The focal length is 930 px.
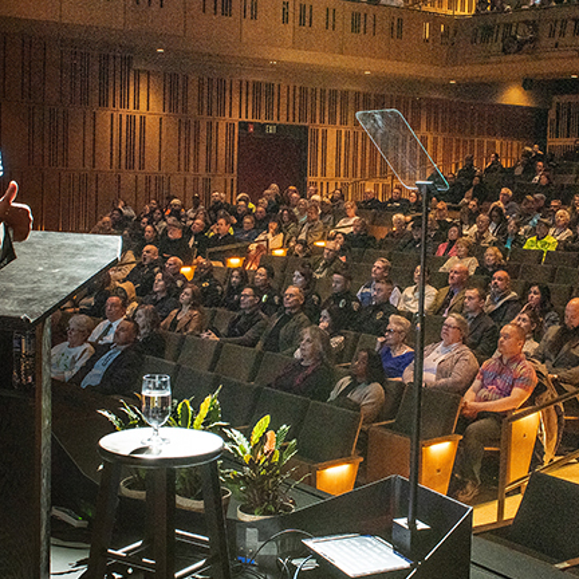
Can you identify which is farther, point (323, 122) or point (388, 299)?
point (323, 122)

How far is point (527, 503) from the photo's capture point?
285cm

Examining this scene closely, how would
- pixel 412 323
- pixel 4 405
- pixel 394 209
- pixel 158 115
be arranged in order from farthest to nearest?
pixel 158 115 > pixel 394 209 > pixel 412 323 > pixel 4 405

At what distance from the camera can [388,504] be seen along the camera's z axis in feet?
7.60

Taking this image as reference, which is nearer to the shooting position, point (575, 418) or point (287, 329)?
point (575, 418)

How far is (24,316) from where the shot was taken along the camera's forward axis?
4.82 ft

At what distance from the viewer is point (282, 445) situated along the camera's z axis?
2429 millimetres

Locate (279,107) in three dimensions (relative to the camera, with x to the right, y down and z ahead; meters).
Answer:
(-0.14, -2.55, 13.07)

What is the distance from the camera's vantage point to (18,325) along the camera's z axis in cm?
147

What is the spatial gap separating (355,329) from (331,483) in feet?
5.76

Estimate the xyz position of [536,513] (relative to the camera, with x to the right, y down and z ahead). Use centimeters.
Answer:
(74, 67, 283)

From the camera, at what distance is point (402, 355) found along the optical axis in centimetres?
458

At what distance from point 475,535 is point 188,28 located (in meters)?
8.53

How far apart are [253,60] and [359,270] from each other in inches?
204

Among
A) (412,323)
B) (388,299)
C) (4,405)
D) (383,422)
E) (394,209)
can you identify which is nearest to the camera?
(4,405)

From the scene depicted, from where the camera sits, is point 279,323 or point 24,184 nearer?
point 279,323

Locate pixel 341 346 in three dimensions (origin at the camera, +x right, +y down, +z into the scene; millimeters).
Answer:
(270, 298, 4924)

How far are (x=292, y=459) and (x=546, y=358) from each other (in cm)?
180

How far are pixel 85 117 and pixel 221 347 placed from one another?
725 centimetres

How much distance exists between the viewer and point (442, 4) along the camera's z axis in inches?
563

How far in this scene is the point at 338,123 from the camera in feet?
44.7

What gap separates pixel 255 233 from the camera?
352 inches

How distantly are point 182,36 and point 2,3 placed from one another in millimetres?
2044
